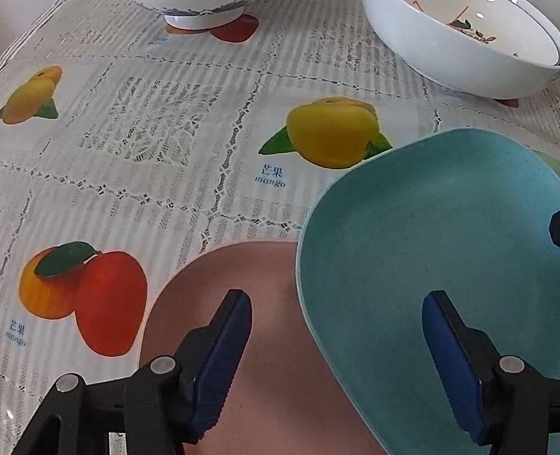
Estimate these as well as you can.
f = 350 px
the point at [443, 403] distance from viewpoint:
11.0 cm
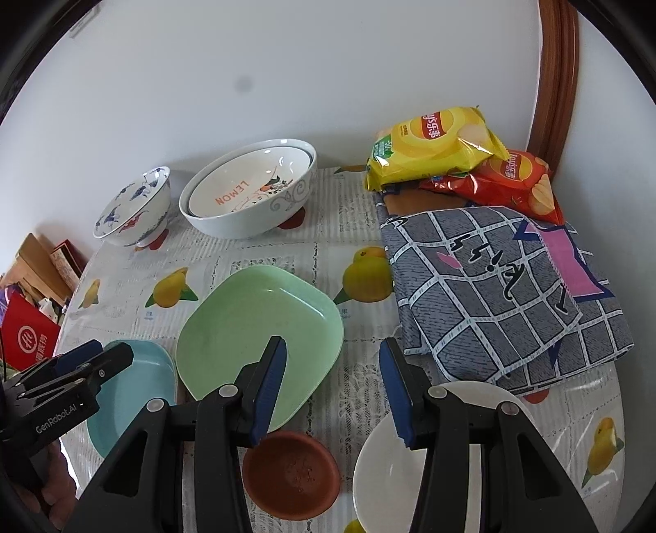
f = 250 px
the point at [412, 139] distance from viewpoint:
27.0 cm
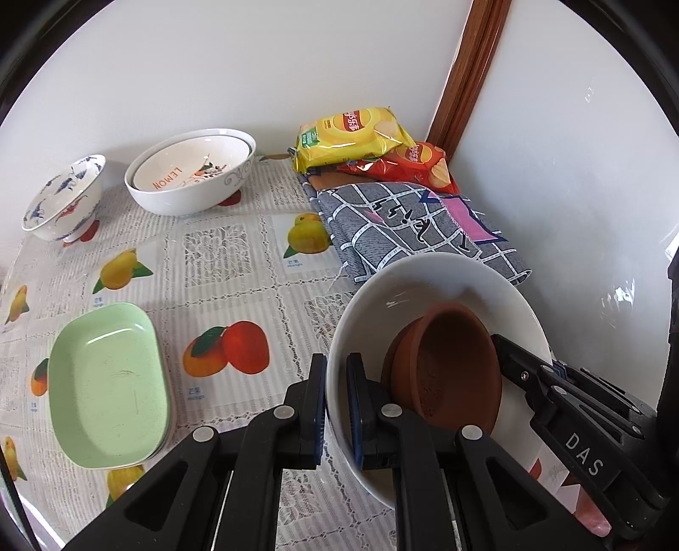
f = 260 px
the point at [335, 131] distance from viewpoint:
34.7 cm
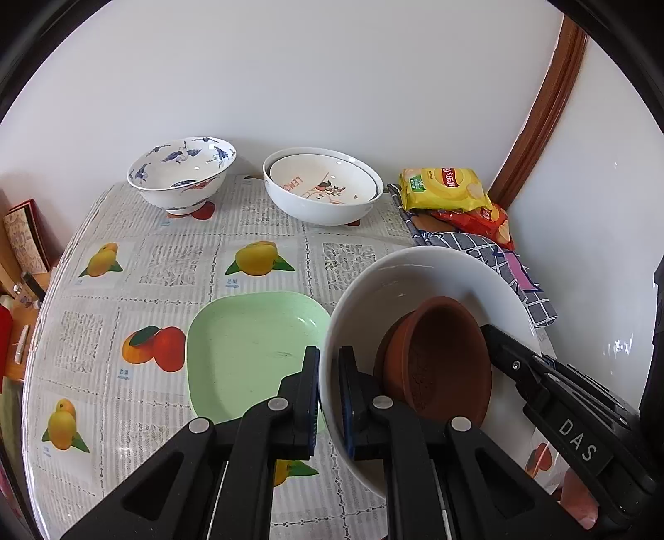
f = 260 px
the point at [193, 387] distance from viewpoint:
18.2 cm
